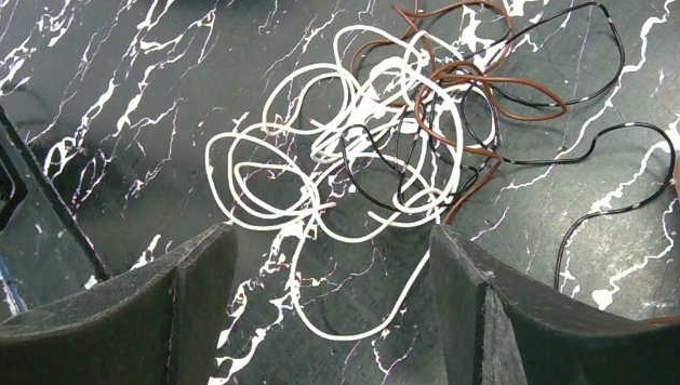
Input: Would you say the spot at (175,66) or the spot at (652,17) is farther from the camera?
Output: spot at (175,66)
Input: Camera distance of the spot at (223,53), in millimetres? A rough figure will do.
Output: 310
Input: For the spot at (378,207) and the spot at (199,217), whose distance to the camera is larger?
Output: spot at (199,217)
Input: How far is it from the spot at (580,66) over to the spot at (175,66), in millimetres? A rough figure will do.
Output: 257
